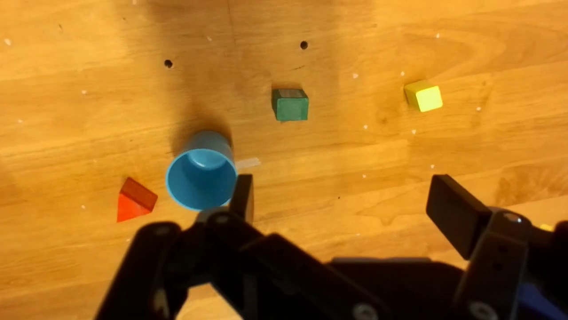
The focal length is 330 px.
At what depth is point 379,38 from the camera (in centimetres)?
41.4

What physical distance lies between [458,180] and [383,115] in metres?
0.18

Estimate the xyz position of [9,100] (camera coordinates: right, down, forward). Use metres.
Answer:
(-0.331, -0.073, 0.391)

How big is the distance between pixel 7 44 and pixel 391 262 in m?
0.47

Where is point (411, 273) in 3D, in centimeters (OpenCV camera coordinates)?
(3.5, 3.1, 9.2)

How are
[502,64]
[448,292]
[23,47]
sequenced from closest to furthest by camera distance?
[448,292]
[23,47]
[502,64]

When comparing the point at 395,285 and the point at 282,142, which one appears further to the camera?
the point at 282,142

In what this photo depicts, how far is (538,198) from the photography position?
553mm

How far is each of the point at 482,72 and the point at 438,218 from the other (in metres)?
0.39

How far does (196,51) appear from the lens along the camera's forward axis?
0.40 meters

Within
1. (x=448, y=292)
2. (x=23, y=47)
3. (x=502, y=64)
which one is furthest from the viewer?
(x=502, y=64)

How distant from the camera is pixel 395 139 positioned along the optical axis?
47.6 cm

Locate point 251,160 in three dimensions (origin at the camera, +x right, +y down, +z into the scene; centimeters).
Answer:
(-4.8, -0.2, 46.2)

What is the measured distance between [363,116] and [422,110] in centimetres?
7.7

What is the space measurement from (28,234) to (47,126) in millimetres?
173

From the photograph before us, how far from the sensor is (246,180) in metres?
0.15

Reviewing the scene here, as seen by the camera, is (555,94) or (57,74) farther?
(555,94)

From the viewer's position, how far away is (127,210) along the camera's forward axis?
417 millimetres

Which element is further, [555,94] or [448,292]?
[555,94]

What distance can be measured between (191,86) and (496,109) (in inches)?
17.00

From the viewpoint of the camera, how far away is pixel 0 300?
507 mm

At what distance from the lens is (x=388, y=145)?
47.8 cm

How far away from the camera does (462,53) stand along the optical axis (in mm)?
435
